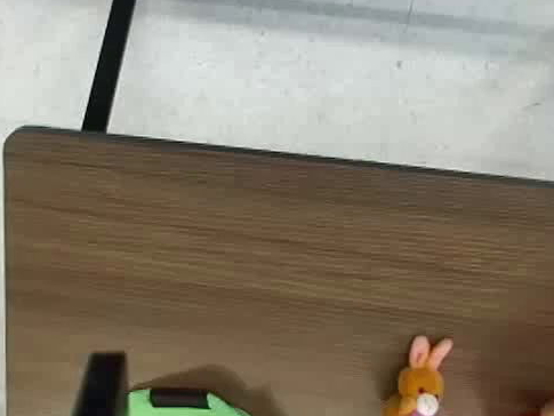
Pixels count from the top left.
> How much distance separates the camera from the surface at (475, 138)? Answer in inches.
Roughly 56.7 inches.
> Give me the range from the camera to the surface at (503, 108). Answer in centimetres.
Roughly 142.0 centimetres.
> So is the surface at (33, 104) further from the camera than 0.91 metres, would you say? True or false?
True.
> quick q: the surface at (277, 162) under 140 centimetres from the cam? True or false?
True.
